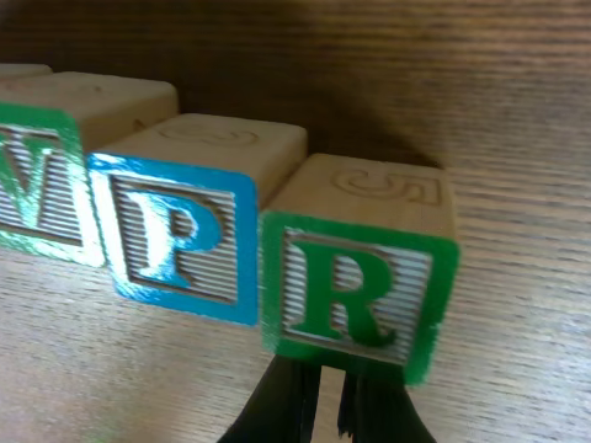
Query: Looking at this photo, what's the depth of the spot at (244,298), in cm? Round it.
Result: 7 centimeters.
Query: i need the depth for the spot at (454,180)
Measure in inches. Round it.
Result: Roughly 3 inches.
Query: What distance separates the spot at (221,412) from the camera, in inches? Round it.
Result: Roughly 5 inches from the viewpoint.
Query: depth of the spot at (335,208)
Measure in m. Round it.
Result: Looks like 0.06 meters.
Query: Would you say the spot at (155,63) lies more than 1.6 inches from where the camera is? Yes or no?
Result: yes
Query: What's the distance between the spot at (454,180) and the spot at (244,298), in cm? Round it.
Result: approx 5 centimeters
